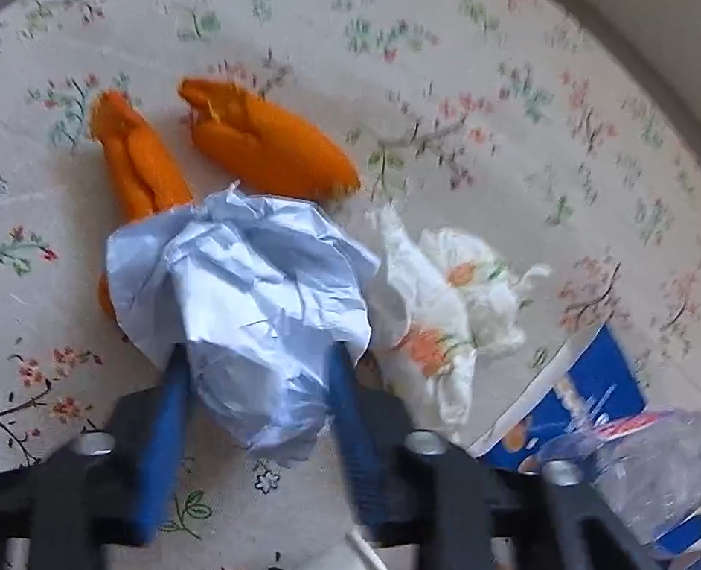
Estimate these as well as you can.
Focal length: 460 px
Along the viewing direction, how far away is the point at (191, 156) in centimeters?
roughly 17.8 cm
Which would the camera see as farther away: the point at (472, 432) or the point at (266, 355)?
the point at (472, 432)
Please give distance of the point at (266, 355) from the point at (191, 156). In centimeters, please.
roughly 11.1 cm
What's the distance from my viewpoint to the point at (534, 33) in centimeters?
roughly 24.9 cm
What is the distance between the camera and the point at (81, 396) in centimeters?
roughly 14.3 cm
I'd like the distance from the camera to the point at (67, 235). In centimeters, please.
roughly 15.5 cm
